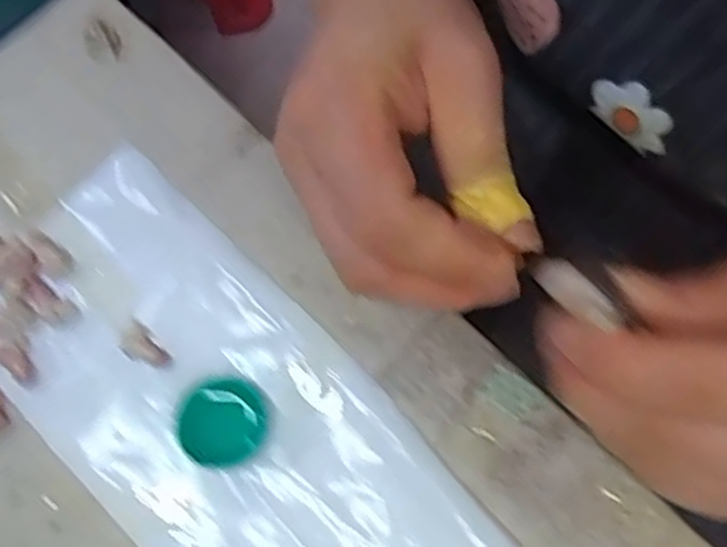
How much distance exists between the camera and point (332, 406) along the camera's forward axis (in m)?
0.28

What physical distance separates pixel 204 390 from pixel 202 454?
0.074ft

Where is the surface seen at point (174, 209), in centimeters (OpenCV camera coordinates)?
(-7.4, -2.5, 30.2)

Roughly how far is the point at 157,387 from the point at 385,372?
0.09 metres

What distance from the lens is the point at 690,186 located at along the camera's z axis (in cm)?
28.7

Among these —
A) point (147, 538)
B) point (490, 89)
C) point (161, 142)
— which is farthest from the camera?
point (161, 142)

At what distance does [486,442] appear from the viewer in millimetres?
282

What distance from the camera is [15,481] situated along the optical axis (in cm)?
27.4

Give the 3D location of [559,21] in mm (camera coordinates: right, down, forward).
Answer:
(74, -95, 291)

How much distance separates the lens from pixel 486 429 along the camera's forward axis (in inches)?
11.13

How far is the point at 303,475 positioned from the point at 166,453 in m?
0.05

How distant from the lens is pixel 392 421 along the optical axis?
28.0 cm

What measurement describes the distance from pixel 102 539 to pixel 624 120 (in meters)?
0.25

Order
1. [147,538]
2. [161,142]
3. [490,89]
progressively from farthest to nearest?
1. [161,142]
2. [147,538]
3. [490,89]

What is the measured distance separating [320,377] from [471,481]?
0.218 ft

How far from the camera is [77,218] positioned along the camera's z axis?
11.78 inches

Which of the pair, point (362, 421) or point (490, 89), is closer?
point (490, 89)

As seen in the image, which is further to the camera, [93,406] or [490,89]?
[93,406]

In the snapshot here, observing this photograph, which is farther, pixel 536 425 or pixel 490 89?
pixel 536 425

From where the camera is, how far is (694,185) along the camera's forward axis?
0.28m

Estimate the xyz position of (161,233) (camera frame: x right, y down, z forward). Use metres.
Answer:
(-0.078, -0.016, 0.297)

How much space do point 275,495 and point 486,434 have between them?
8.0 cm

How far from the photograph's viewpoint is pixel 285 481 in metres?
0.28
